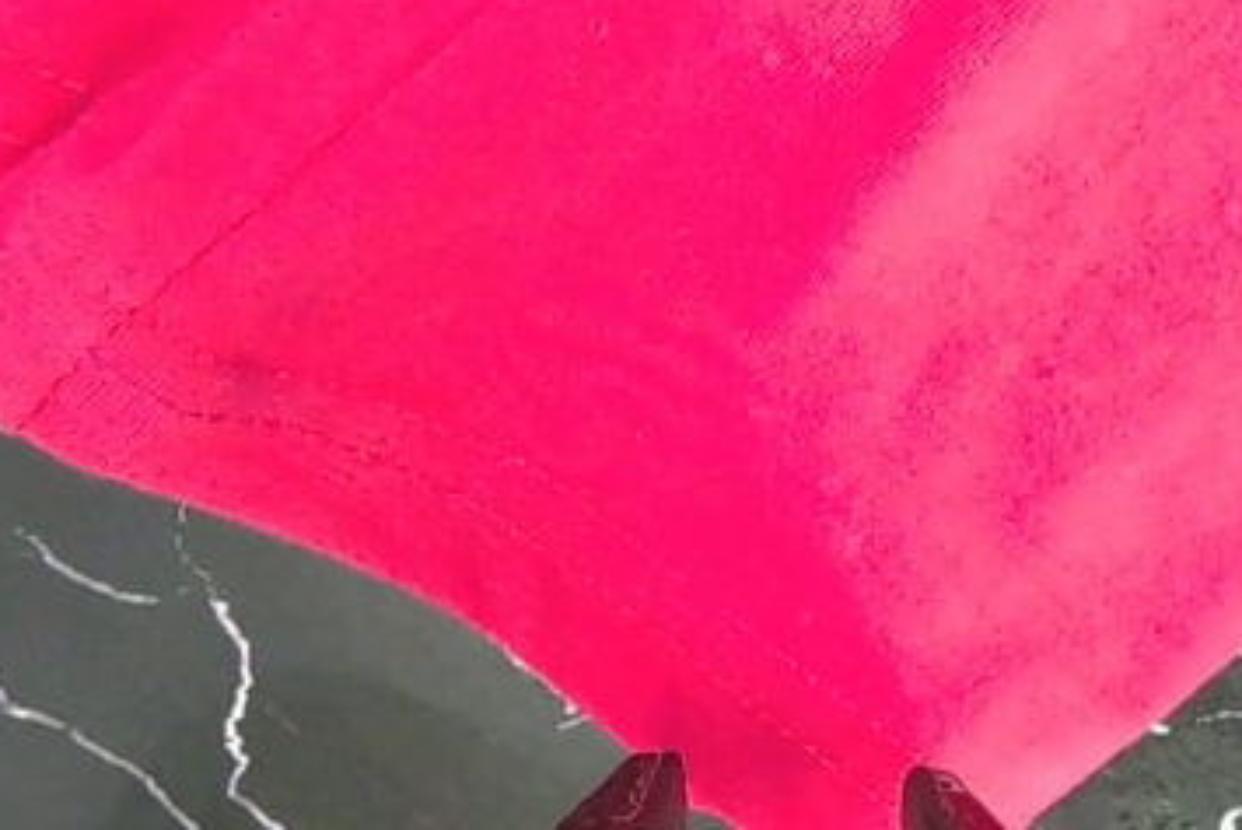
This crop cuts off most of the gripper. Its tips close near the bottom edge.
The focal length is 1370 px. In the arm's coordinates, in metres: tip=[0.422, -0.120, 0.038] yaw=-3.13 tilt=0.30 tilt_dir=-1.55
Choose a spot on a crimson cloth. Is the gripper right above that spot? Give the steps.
Crimson cloth: pixel (855, 246)
Spot straight below the gripper: (794, 724)
Offset right in the picture ≈ 0.006 m
Offset up in the picture ≈ 0.056 m
Picture right, in the arm's axes = (cos(yaw), sin(yaw)) = (cos(-3.13), sin(-3.13)) = (-1.000, -0.012)
Picture up, in the arm's axes = (-sin(yaw), cos(yaw)) = (0.012, -1.000)
Move = offset right * picture right + offset up * picture up = 0.006 * (-1.000, -0.012) + 0.056 * (0.012, -1.000) = (-0.005, -0.056) m
Goal = tip + move = (0.422, -0.120) + (-0.005, -0.056) = (0.417, -0.176) m
Distance to move = sqrt((-0.005)^2 + (-0.056)^2) = 0.056 m
Lined up (within 0.02 m)? 0.056 >= 0.02, so no
